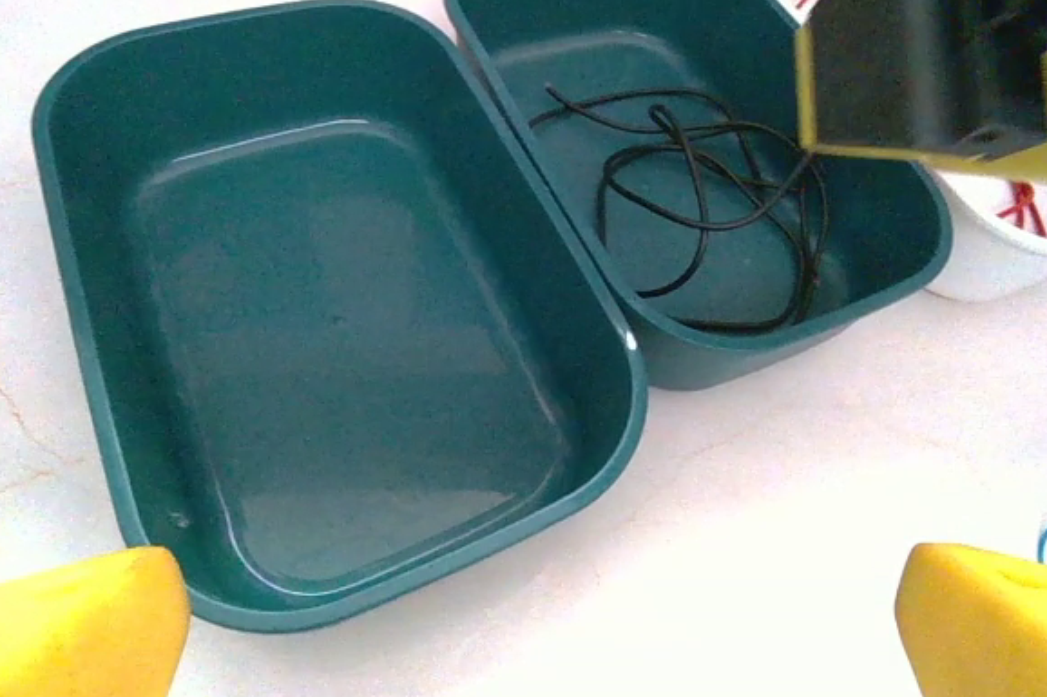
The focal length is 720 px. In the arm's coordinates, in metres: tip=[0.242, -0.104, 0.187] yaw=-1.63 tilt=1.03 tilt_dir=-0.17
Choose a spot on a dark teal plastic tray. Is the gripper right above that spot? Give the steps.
Dark teal plastic tray: pixel (359, 359)
Going straight down, the gripper lands at: (448, 695)
Offset right in the picture ≈ -0.043 m
Offset up in the picture ≈ 0.122 m
Picture right, in the arm's axes = (cos(yaw), sin(yaw)) = (cos(-1.63), sin(-1.63)) = (-0.059, -0.998)
Picture up, in the arm's axes = (-sin(yaw), cos(yaw)) = (0.998, -0.059)
Move = offset right · picture right + offset up · picture up = -0.043 · (-0.059, -0.998) + 0.122 · (0.998, -0.059) = (0.124, 0.036) m
New position = tip + move = (0.242, -0.104) + (0.124, 0.036) = (0.366, -0.068) m
Length of the move = √(0.124² + 0.036²) = 0.129 m
Lined up (within 0.02 m)? 0.129 ≥ 0.02, so no
